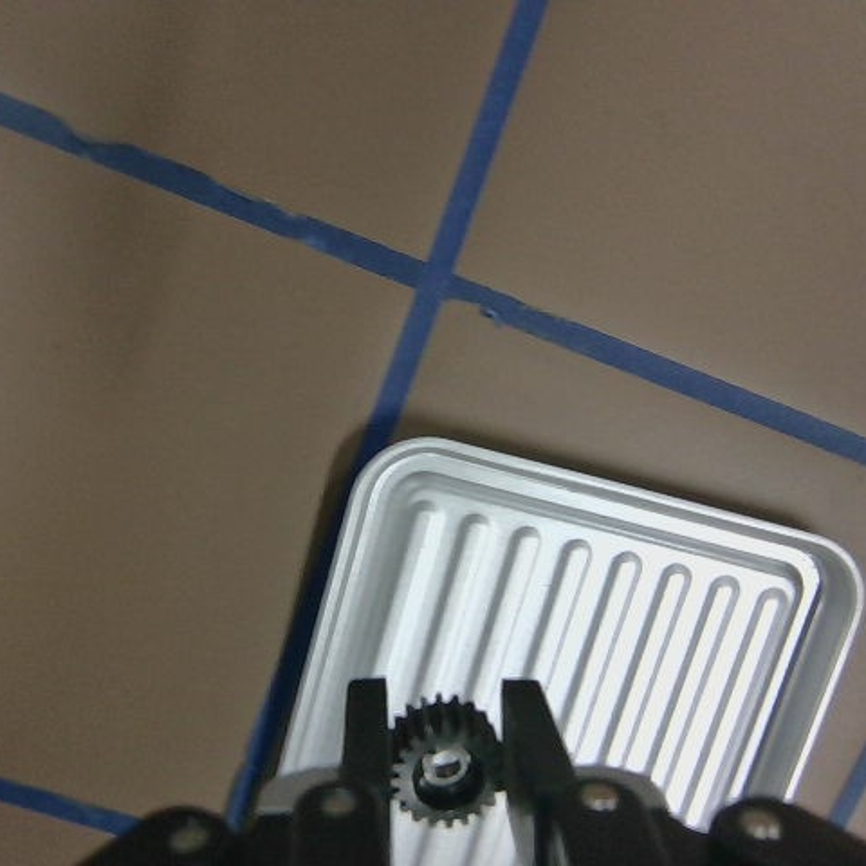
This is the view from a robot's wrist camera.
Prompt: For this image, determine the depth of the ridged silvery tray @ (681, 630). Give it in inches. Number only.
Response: 12.8

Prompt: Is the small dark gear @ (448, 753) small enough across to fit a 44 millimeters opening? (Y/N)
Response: Y.

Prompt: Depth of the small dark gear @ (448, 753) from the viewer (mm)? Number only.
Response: 147

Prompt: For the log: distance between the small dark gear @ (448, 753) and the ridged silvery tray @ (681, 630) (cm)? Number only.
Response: 20.6

